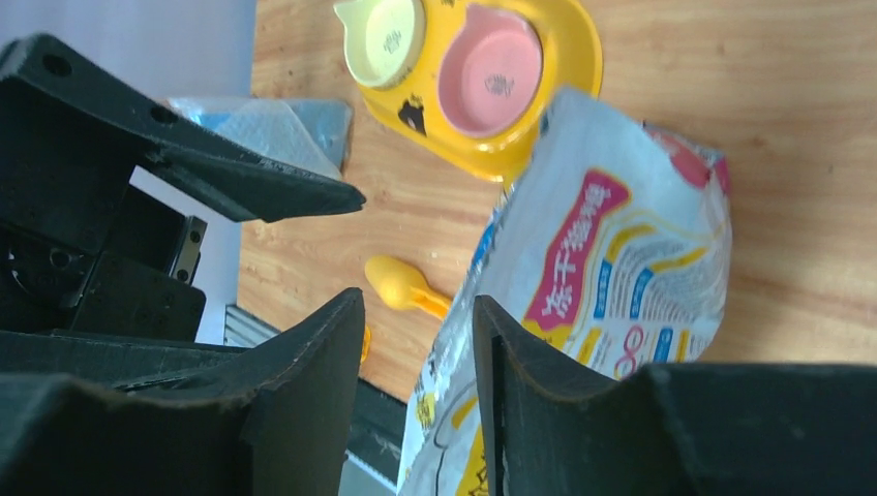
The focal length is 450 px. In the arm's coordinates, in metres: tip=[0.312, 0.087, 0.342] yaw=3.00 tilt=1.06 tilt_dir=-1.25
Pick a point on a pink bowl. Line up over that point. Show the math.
Pink bowl: at (491, 64)
Spot straight below the gripper: (534, 283)
Gap right in the image ≈ -0.157 m
Gap up in the image ≈ 0.224 m
Image right, in the arm's axes = (cos(yaw), sin(yaw)) = (cos(3.00), sin(3.00)) = (-0.990, 0.141)
Image up, in the arm's axes = (-sin(yaw), cos(yaw)) = (-0.141, -0.990)
Move = gap right × image right + gap up × image up = -0.157 × (-0.990, 0.141) + 0.224 × (-0.141, -0.990) = (0.124, -0.244) m
New position = tip + move = (0.312, 0.087) + (0.124, -0.244) = (0.436, -0.157) m
Length of the move = √(0.124² + (-0.244)²) = 0.274 m
Lined up before moving (within 0.02 m)? 0.274 ≥ 0.02, so no
